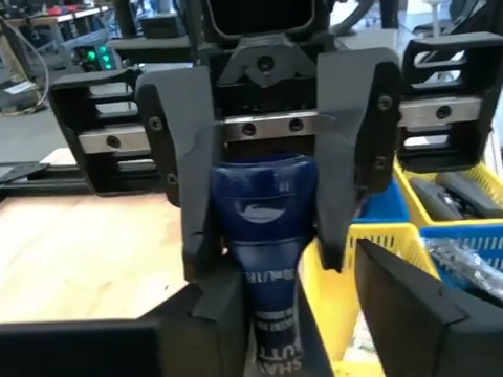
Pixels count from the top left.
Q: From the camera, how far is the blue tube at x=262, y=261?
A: 8.5 cm
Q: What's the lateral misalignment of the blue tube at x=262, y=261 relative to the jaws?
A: 1.3 cm to the left
